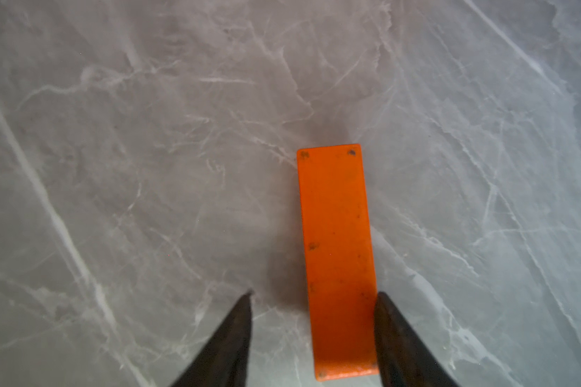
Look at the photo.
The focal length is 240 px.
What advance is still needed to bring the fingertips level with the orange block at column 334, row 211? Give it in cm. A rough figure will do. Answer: 2cm
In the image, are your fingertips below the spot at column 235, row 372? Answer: No
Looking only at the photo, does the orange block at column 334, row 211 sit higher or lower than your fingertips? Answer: Higher
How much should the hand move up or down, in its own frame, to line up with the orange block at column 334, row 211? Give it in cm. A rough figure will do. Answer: Up 3cm
